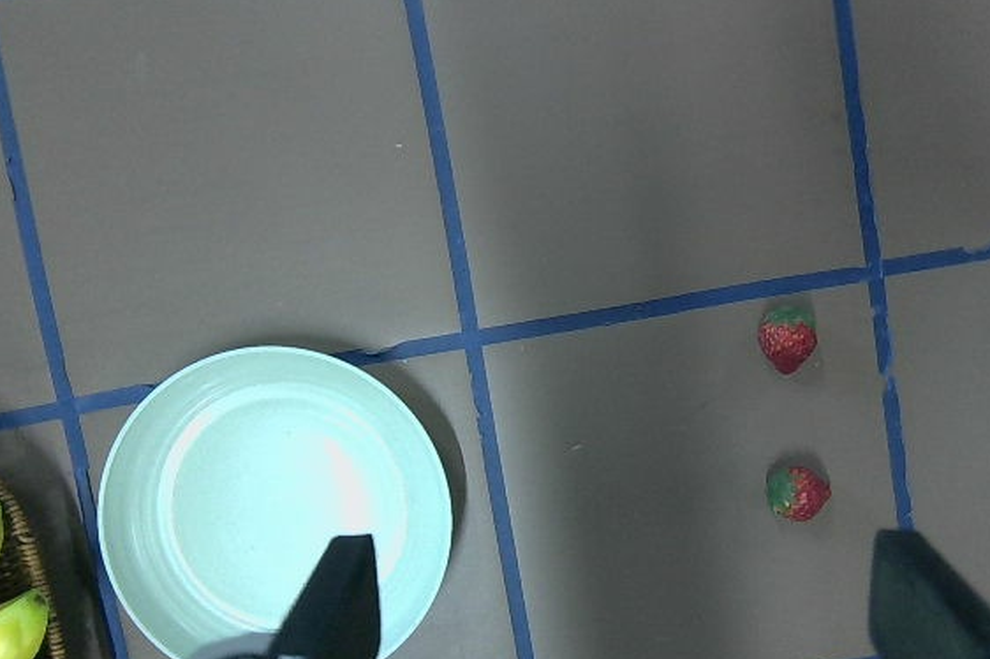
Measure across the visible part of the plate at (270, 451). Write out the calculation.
Physical span: about 18.7 cm
Edges: (99, 505), (449, 502)
Span in pixels = sqrt((449 - 99)^2 + (505 - 502)^2) = 350 px
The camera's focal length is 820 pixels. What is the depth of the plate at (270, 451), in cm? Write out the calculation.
Distance from the camera = focal length * physical span / span in pixels = 820 * 18.7 / 350 = 43.8 cm
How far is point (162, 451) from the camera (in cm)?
45.2
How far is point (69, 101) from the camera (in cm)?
44.8
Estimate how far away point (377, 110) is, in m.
0.453
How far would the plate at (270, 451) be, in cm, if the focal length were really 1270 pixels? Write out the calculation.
Distance from the camera = focal length * physical span / span in pixels = 1270 * 18.7 / 350 = 67.9 cm
